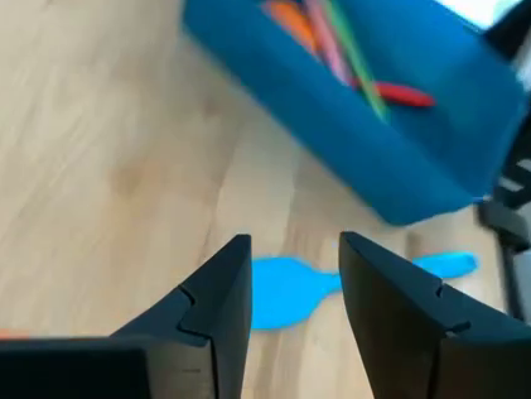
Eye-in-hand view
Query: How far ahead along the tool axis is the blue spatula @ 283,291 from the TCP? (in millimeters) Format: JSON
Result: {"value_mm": 101}
